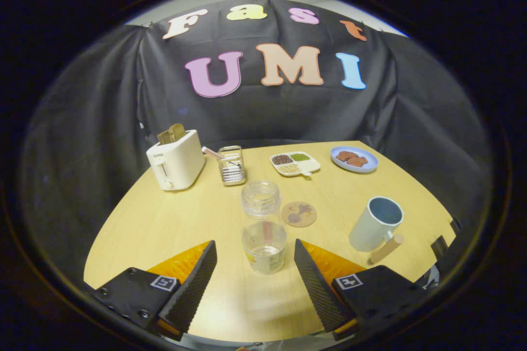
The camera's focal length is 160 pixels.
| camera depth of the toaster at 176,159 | 39 cm |
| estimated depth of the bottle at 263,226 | 16 cm |
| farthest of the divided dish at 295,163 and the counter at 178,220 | The divided dish |
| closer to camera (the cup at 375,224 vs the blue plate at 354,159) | The cup |
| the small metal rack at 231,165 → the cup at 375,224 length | 39 cm |
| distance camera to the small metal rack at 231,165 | 44 cm |
